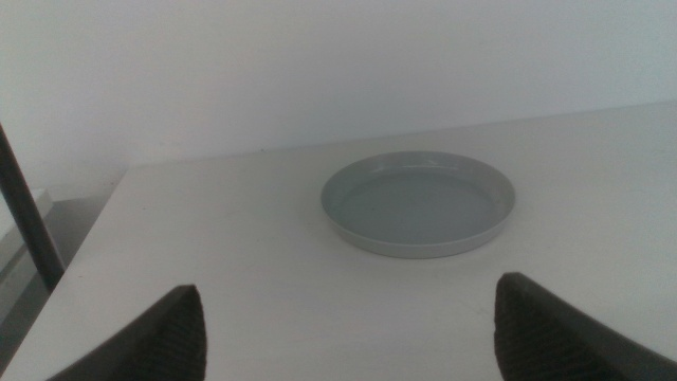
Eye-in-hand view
Would the grey-blue bowl seen at 419,201 remain out ahead of the end effector after it moves 80 cm forward?
nope
I'm aiming for the dark slanted bar seen at 22,212: left or right from here?
left
Measured only along the gripper's pointing direction, how far away from the fingertips is the dark slanted bar seen at 22,212?
26.3 cm
